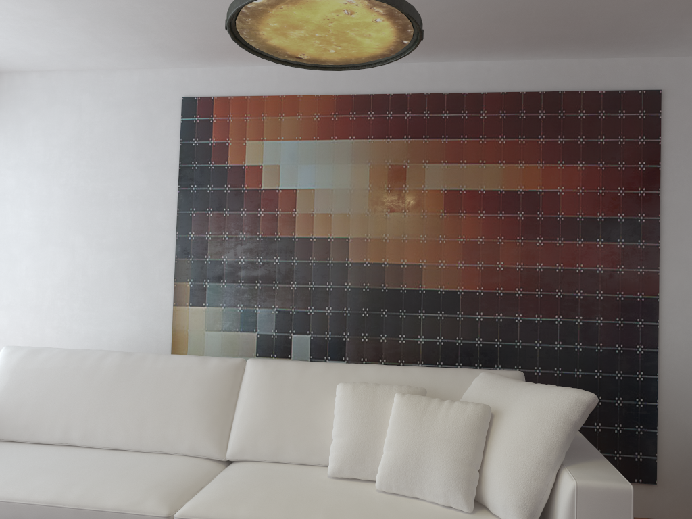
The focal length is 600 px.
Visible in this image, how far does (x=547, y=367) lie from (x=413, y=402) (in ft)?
4.11

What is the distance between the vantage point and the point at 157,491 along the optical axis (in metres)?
2.25

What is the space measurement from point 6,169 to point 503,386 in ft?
11.0

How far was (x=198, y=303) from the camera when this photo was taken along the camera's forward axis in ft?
11.9

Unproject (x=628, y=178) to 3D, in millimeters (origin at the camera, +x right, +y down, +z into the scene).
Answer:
(1548, -443, 3287)

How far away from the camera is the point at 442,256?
3417 mm

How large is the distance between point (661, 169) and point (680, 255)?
474 millimetres

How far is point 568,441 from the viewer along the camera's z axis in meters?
2.10

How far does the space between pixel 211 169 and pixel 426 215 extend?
1332 millimetres

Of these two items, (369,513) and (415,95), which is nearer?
(369,513)

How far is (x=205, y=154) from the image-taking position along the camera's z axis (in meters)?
3.65

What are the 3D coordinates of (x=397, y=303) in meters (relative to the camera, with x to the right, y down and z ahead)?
(0.29, 0.25, 3.45)

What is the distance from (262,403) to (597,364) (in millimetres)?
1841

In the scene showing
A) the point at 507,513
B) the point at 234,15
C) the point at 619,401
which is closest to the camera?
the point at 234,15

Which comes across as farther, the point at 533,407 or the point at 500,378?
the point at 500,378

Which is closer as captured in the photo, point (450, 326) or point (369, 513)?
point (369, 513)

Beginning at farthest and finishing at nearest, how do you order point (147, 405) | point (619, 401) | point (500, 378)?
point (619, 401) > point (147, 405) > point (500, 378)

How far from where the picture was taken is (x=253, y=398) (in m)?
2.73

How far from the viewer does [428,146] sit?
345 cm

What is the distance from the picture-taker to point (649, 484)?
3219mm

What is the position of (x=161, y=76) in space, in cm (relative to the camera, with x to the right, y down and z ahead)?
(-115, -114, 373)

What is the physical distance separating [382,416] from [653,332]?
172 cm

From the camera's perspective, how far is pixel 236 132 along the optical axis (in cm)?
363
